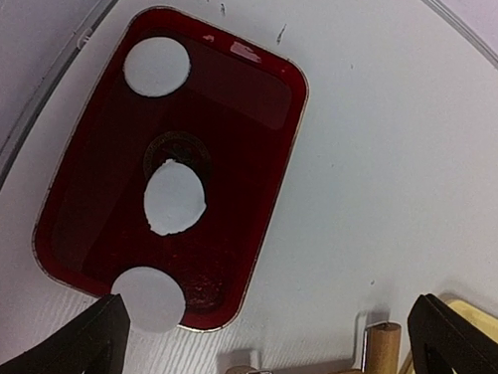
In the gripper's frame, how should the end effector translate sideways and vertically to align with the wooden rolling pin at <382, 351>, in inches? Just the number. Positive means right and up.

4, -8

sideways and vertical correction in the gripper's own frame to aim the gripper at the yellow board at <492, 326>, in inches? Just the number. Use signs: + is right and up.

12, -11

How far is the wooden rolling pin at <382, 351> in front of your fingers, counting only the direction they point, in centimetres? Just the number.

10

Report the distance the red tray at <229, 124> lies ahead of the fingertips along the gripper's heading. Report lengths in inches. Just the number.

8

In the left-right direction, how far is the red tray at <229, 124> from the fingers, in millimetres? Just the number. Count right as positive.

-39

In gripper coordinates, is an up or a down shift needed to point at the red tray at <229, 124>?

down

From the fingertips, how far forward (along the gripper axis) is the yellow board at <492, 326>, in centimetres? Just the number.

15

